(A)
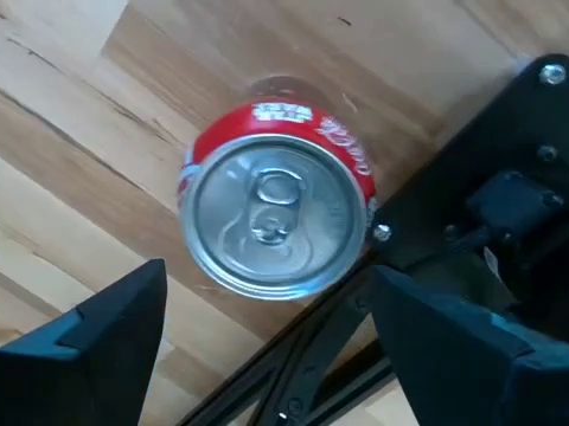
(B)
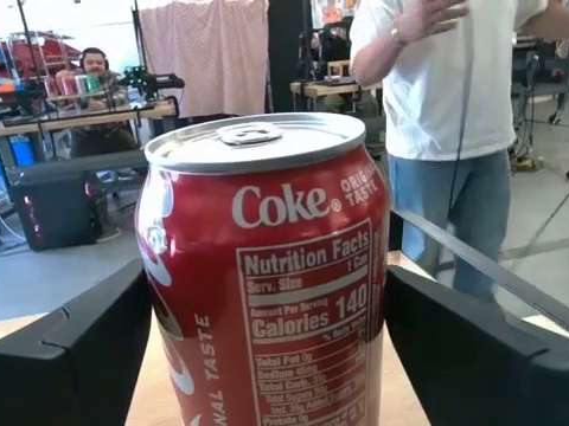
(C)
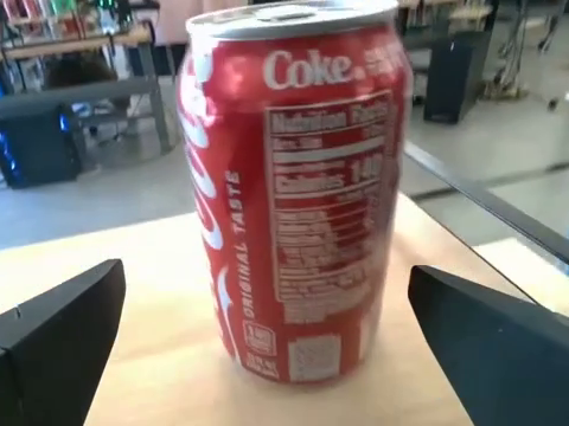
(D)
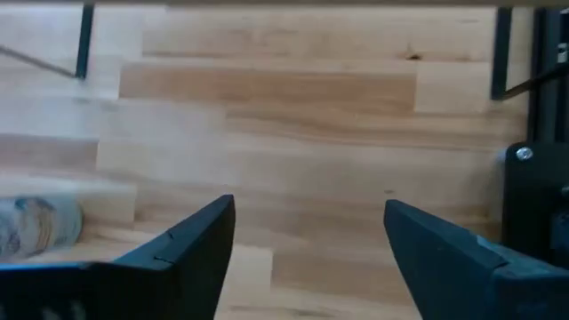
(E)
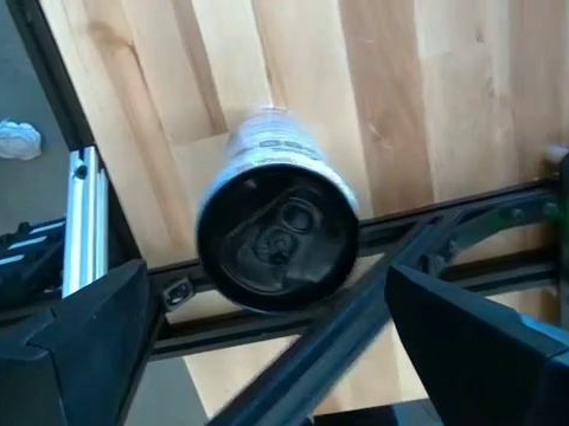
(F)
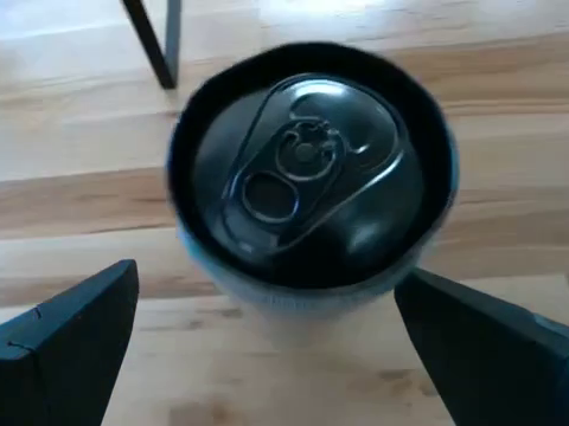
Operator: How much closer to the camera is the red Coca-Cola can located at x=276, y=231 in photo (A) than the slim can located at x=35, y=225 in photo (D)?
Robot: 131 mm
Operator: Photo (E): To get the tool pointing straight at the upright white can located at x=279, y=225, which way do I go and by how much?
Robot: right 2 mm and up 8 mm
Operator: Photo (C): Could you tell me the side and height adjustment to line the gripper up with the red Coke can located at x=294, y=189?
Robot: right 3 mm and up 27 mm
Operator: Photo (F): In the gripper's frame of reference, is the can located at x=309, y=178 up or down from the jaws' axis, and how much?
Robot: up 30 mm
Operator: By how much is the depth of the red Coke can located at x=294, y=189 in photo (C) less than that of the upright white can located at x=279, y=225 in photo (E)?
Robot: 28 mm
